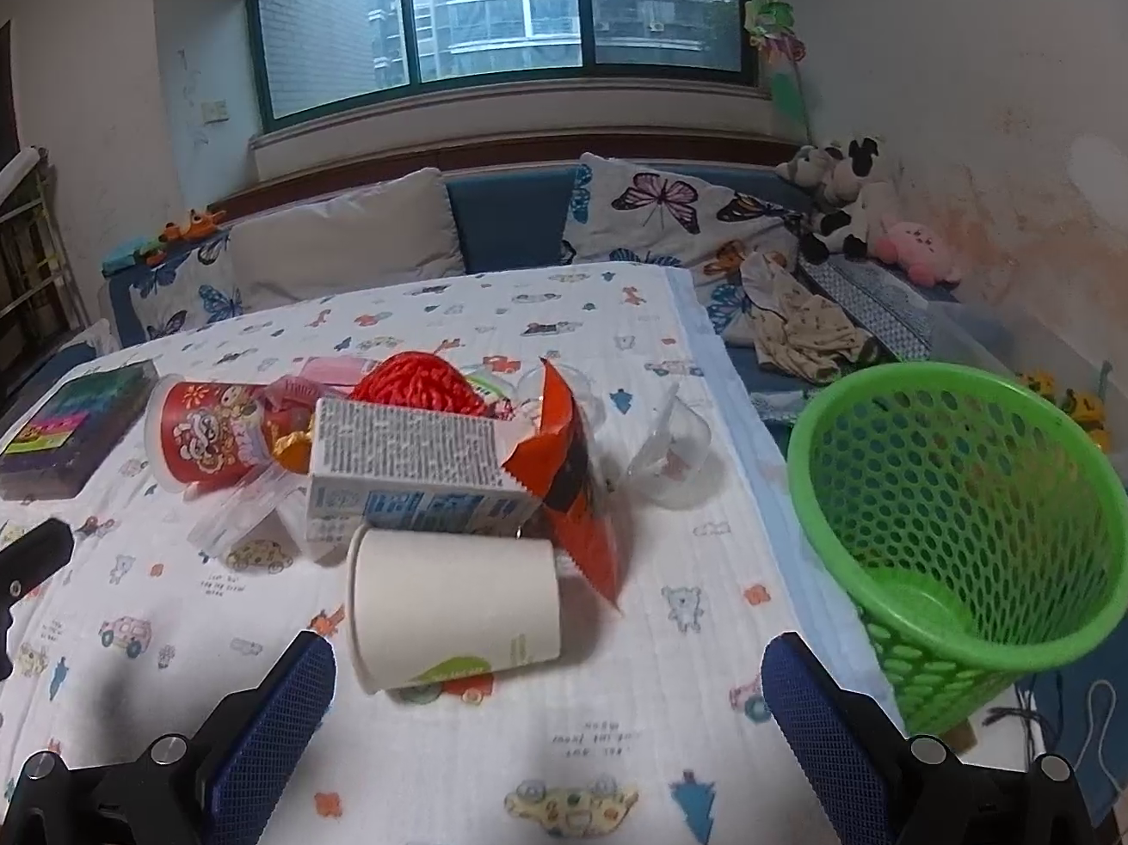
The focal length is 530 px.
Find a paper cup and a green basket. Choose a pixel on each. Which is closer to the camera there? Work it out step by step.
Paper cup: at (455, 609), depth ≈ 19.7 cm
Green basket: at (965, 525), depth ≈ 38.0 cm
Compare the depths: 19.7 < 38.0
Closer to the camera: paper cup
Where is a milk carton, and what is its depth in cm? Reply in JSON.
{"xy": [406, 469], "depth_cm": 21.4}
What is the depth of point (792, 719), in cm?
9.0
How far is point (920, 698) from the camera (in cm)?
25.3
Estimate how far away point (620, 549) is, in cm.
28.1
